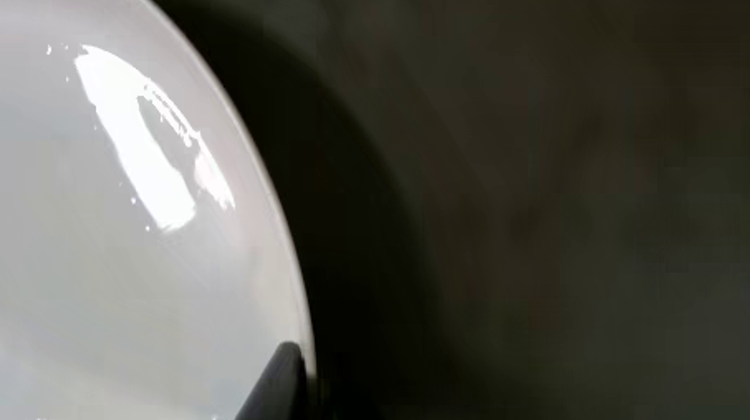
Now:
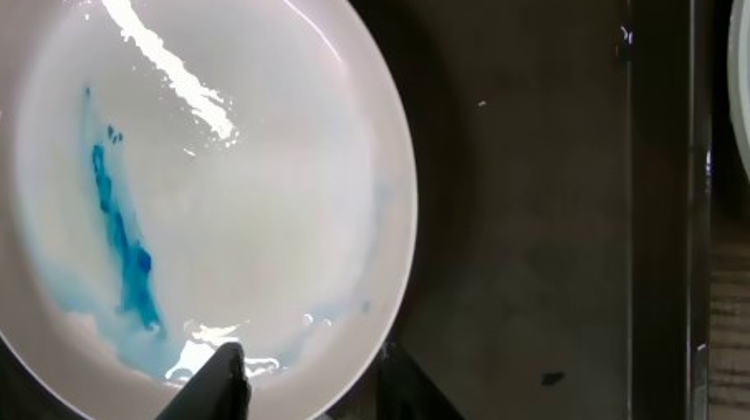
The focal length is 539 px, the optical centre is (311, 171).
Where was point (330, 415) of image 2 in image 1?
out of view
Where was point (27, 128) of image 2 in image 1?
out of view
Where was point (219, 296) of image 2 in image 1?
out of view
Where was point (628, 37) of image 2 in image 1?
out of view
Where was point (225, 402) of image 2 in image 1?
on the gripper
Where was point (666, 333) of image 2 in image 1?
out of view
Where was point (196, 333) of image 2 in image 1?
out of view
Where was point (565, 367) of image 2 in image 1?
out of view
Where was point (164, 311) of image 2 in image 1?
out of view
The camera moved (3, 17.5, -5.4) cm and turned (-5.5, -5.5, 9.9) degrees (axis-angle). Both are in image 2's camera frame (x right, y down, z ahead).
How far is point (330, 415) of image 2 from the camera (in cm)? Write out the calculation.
Same point in image 1: out of view, so can't triangulate
Depth by eye ≈ 18.9 cm
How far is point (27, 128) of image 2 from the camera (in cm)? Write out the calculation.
Same point in image 1: out of view, so can't triangulate
Depth by eye ≈ 21.2 cm
